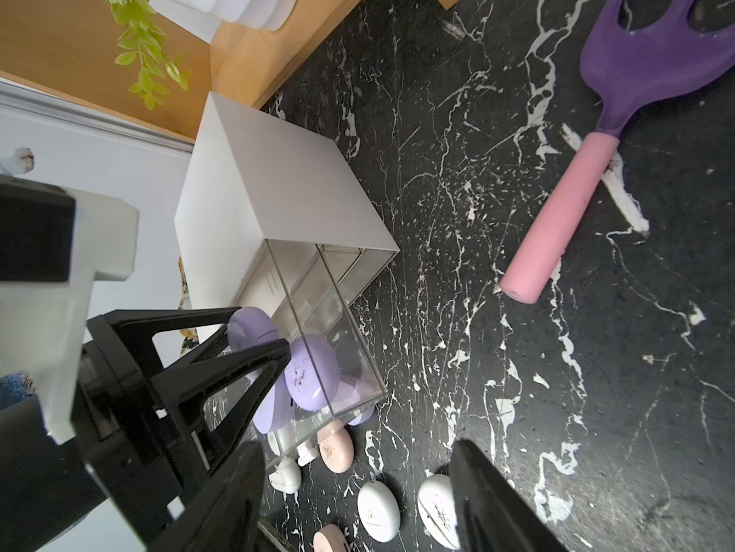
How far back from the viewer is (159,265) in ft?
2.374

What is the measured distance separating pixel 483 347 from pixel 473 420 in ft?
0.187

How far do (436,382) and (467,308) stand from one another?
0.230 ft

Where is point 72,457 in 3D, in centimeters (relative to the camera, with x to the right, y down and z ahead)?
(-14.0, 8.0, 14.0)

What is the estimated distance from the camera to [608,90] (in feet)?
0.608

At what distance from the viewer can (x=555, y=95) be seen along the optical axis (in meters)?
0.214

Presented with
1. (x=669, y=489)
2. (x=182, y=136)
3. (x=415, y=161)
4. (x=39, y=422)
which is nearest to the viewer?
(x=39, y=422)

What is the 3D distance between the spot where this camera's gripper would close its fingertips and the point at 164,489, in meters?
0.123

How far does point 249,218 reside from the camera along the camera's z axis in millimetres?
228

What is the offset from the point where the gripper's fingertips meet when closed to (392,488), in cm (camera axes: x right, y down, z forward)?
(2.8, 15.0, 21.9)

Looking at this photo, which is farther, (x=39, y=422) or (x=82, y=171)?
(x=82, y=171)

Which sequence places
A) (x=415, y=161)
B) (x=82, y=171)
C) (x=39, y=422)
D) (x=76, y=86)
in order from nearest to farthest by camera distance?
1. (x=39, y=422)
2. (x=415, y=161)
3. (x=76, y=86)
4. (x=82, y=171)

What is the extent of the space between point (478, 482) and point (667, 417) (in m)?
0.175

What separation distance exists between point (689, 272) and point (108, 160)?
0.931 meters

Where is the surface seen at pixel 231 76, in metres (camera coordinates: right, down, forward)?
(-0.183, -0.250, 0.411)

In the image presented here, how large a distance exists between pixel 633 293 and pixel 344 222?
20.8cm

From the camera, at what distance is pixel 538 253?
20.4 centimetres

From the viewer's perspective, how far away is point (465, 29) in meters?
0.259

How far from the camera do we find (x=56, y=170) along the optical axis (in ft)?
1.992

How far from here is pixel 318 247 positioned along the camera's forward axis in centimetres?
24.0

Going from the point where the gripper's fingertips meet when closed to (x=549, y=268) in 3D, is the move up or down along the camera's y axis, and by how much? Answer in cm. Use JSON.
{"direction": "up", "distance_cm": 5.6}

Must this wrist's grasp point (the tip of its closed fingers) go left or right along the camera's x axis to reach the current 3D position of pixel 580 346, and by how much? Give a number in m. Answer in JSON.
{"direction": "right", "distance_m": 0.141}

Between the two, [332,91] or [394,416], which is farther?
[332,91]

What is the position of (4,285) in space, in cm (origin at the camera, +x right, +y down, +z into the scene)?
(-13.4, 0.3, 10.9)

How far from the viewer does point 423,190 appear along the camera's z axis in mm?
288

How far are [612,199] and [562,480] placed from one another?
173 mm

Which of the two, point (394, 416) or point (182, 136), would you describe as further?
point (182, 136)
